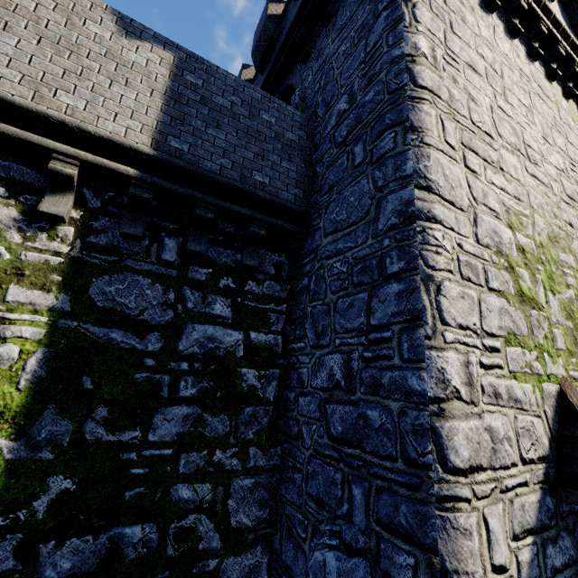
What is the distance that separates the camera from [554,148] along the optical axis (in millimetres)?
6641

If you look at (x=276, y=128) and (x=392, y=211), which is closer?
(x=392, y=211)

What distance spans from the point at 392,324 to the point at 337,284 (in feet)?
4.36

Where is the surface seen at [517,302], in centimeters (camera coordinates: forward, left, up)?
(408, -322, -18)

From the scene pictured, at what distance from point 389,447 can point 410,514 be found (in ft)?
1.87

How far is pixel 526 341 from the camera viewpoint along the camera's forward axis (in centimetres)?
394

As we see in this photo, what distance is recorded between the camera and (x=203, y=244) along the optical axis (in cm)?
502

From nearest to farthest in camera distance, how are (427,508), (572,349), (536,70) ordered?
(427,508) < (572,349) < (536,70)

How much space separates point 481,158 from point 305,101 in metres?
4.73

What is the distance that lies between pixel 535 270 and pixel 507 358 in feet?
6.35

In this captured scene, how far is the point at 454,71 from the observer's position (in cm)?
490

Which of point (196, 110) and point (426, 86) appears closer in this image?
point (426, 86)

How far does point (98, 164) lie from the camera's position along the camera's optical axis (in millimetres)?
4262

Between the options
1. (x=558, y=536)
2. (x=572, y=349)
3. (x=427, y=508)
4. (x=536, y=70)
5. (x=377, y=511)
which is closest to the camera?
(x=427, y=508)

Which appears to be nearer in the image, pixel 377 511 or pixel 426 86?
pixel 377 511

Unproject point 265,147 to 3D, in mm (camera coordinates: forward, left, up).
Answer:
(5750, 476, 2812)

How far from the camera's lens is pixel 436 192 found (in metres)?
3.72

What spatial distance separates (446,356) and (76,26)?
7.07 metres

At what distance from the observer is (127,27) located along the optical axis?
4.91 m

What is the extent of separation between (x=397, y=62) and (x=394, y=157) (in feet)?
5.73

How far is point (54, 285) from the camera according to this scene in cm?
402

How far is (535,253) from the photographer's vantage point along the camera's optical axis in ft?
15.6

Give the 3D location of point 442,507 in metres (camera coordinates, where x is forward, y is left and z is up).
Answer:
(2.67, -1.42, -2.01)
